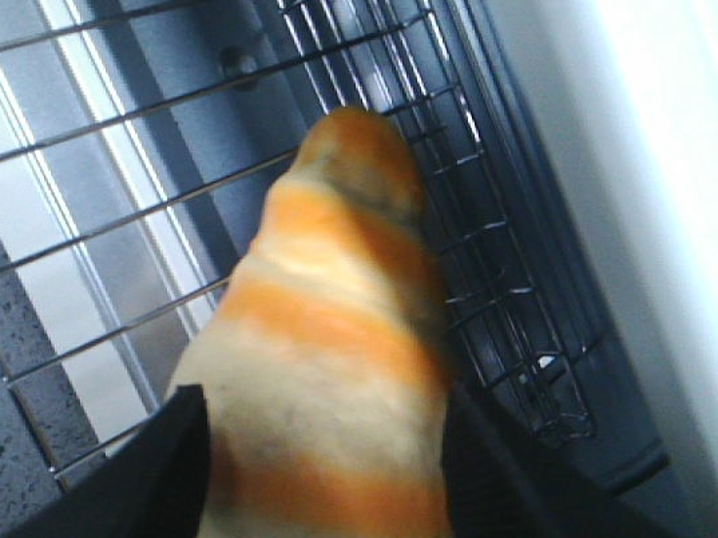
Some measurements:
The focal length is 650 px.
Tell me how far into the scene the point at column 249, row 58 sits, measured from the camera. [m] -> The camera is 0.228 meters from the point at column 249, row 58.
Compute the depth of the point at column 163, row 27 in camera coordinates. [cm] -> It's about 20.7 centimeters away.
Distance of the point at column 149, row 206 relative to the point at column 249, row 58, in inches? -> Close to 2.8 inches.
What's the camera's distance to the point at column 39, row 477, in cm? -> Maybe 20.6 centimeters.
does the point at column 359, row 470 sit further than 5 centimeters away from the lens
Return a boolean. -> true
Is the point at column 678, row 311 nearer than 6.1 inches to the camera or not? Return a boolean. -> true
